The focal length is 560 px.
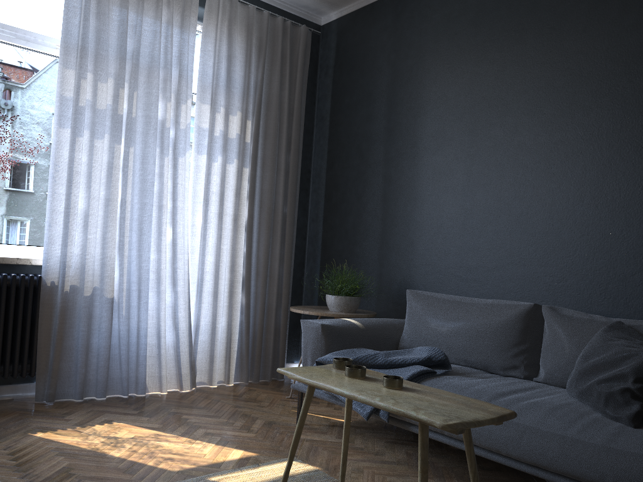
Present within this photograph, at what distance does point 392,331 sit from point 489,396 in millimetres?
1082

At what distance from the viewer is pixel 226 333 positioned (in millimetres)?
4035

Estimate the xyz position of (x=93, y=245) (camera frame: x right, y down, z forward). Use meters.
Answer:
(-1.39, -0.03, 3.39)

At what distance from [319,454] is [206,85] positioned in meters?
2.57

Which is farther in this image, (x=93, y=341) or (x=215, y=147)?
(x=215, y=147)

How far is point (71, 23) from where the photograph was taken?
3315mm

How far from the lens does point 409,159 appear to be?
388 cm

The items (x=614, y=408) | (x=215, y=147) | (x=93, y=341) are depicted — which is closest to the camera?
(x=614, y=408)

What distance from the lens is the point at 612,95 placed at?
9.30ft

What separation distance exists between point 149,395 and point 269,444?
1.16 metres

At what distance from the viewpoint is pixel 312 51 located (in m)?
4.69

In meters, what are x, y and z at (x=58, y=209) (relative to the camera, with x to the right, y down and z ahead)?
(-1.55, -0.24, 3.28)

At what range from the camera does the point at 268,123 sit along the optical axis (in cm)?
421

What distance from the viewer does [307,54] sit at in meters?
4.44

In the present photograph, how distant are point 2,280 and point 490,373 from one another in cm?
273

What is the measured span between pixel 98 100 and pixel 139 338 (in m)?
1.50

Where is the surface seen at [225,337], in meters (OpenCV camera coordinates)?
(-0.69, 0.63, 4.03)

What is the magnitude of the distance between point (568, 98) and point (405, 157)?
1177 millimetres

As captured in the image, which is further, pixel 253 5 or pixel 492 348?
pixel 253 5

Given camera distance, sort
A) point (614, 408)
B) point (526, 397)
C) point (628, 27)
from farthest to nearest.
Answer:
point (628, 27) > point (526, 397) > point (614, 408)

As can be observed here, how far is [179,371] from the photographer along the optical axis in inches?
146

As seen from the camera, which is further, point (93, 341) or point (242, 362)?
point (242, 362)

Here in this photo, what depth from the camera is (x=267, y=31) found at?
13.6 ft
